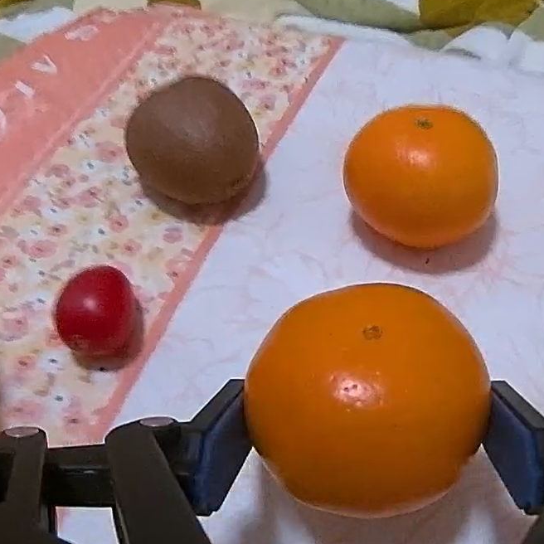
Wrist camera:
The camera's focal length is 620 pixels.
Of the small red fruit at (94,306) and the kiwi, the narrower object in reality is the small red fruit.
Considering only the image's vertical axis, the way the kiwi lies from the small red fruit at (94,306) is up.
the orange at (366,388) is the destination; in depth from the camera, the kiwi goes closer
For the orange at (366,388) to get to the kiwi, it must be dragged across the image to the left.
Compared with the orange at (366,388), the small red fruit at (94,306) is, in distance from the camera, farther.
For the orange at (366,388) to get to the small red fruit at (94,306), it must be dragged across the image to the left.
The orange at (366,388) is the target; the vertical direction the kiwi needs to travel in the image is down.
